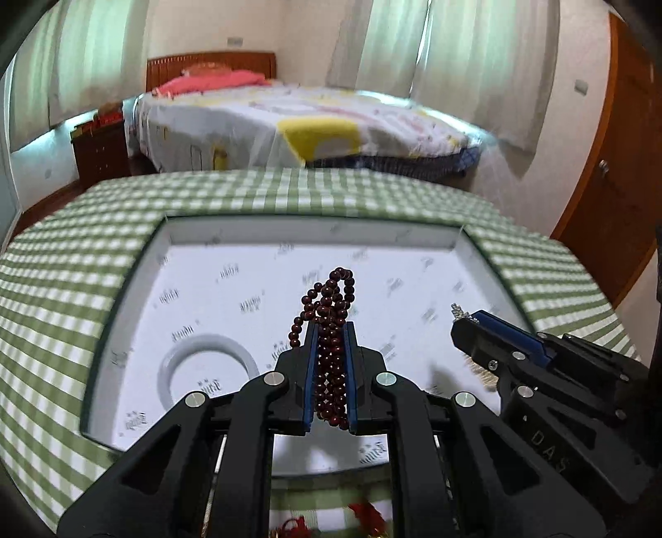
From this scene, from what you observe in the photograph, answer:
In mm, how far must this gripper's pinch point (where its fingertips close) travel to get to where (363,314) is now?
74

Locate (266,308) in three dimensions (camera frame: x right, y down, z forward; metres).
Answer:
(-0.050, 0.031, 0.192)

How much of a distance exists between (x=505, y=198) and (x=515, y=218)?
147 mm

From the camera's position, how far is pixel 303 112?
0.531 metres

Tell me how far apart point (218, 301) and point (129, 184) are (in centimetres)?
38.7

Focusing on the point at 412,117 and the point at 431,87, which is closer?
the point at 412,117

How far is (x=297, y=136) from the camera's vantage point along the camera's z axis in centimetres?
43.3

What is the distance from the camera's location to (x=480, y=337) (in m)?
0.115

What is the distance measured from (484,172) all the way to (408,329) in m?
1.622

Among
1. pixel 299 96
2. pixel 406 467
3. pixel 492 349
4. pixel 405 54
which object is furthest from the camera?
pixel 405 54

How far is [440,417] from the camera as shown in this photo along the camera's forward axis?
63 millimetres

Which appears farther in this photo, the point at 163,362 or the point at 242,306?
the point at 242,306

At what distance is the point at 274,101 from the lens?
2.222 ft

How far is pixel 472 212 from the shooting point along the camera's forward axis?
446 millimetres

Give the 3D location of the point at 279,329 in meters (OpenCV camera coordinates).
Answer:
(-0.038, 0.045, 0.180)

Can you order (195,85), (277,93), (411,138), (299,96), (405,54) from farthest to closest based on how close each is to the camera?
(195,85) → (405,54) → (277,93) → (299,96) → (411,138)

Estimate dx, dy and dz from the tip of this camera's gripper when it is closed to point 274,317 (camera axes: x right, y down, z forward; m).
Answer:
(-0.042, 0.003, 0.056)

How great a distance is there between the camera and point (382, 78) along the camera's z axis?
139.8 cm

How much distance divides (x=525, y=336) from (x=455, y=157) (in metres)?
1.273

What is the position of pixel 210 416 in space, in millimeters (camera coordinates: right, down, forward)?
(-37, 46, 62)

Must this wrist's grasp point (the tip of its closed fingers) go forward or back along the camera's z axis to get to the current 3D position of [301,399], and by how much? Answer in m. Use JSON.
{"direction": "back", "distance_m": 0.060}

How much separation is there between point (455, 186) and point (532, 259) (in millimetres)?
1419

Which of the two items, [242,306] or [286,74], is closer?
[242,306]

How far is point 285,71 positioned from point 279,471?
2.897m

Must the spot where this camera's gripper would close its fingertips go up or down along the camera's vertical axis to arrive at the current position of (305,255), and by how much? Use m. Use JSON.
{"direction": "up", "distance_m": 0.046}

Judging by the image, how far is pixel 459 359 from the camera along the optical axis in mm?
177

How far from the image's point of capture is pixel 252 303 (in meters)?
0.192
